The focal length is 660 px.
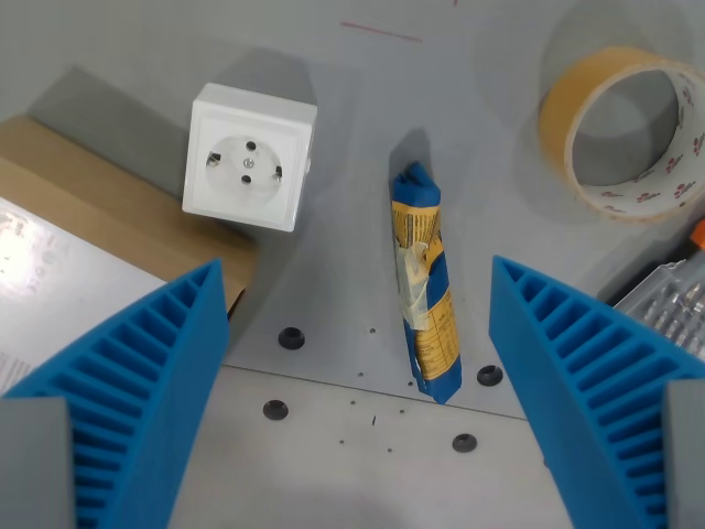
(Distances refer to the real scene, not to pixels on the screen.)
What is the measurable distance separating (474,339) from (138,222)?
0.229m

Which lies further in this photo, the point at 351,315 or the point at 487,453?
the point at 487,453

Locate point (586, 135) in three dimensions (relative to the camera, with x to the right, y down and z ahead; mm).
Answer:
(135, -80, 391)

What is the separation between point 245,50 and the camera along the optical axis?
366 mm

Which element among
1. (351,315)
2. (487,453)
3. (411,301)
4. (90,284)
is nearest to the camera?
(90,284)

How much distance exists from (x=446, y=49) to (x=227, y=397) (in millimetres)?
273

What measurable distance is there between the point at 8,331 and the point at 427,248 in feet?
0.796

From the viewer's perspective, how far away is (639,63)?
0.336 meters

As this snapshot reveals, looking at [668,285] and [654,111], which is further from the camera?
[668,285]

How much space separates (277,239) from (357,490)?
0.215 meters

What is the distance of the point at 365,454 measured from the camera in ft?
1.620

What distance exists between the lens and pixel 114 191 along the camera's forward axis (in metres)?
0.371

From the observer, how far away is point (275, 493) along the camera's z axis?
0.509 m

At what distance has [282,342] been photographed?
1.475ft

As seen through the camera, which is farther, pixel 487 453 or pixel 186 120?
pixel 487 453

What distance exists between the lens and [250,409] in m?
0.474

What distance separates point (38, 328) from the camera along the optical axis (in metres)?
0.376

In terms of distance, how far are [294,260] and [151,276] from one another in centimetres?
9.5

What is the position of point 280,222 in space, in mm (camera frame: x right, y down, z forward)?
(-41, -27, 357)

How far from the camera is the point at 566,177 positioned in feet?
1.157

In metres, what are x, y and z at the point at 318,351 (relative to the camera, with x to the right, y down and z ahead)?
(-0.025, 0.054, 0.453)

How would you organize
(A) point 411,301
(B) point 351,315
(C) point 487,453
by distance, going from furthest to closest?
(C) point 487,453, (B) point 351,315, (A) point 411,301

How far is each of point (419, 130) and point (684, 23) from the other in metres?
0.153
